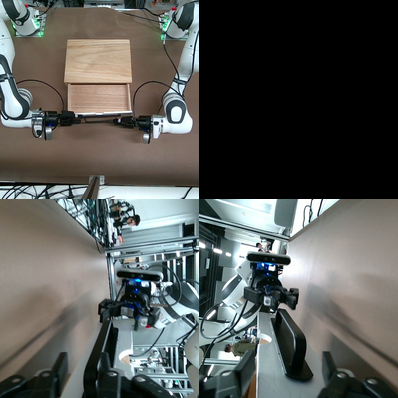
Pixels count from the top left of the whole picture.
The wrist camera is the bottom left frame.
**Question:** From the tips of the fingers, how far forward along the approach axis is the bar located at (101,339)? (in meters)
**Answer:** 0.025 m

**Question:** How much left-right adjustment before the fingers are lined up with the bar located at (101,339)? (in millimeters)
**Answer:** 19 mm right

